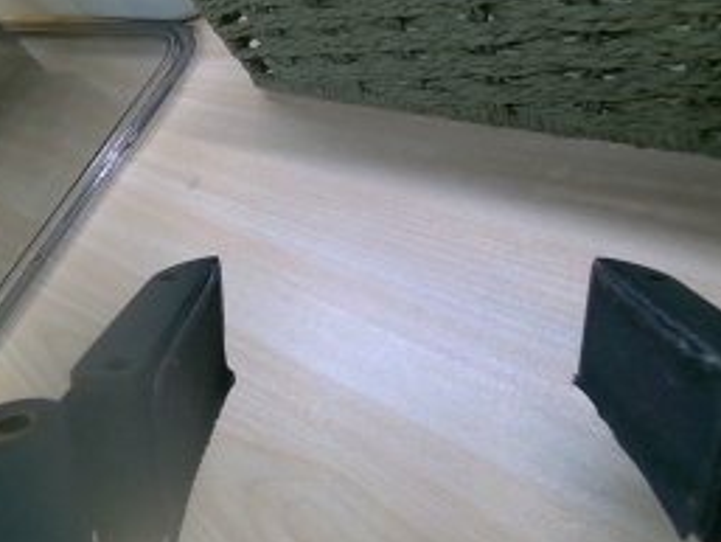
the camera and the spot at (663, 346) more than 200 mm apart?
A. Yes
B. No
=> B.
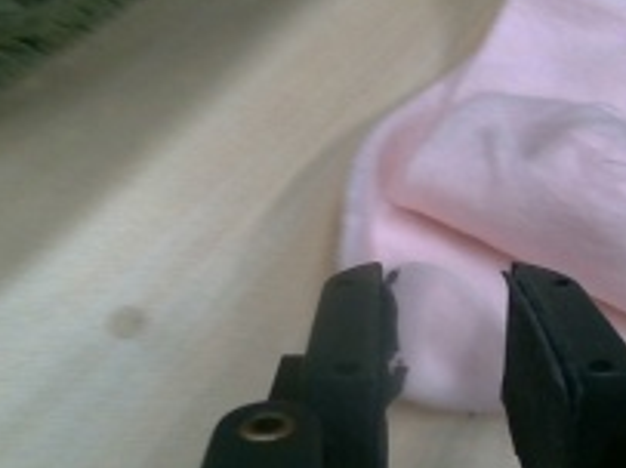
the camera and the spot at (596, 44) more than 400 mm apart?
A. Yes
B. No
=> B.
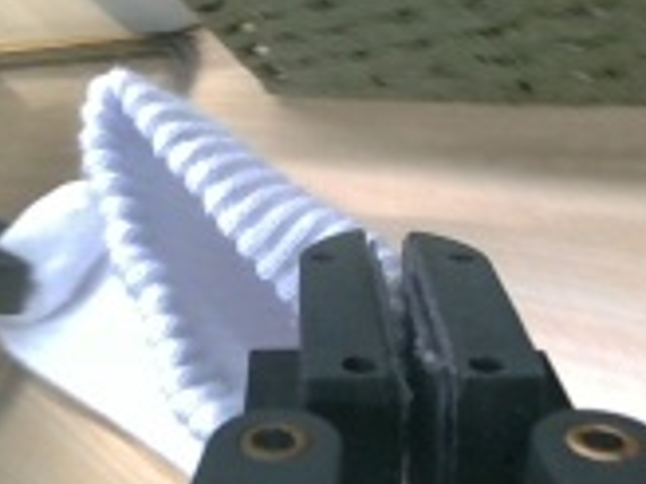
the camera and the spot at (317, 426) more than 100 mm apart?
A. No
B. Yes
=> A.
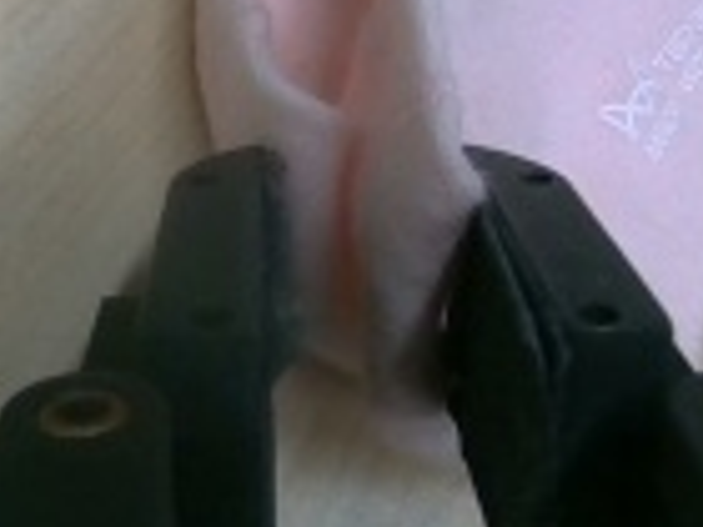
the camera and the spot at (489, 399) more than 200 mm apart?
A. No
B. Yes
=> A.
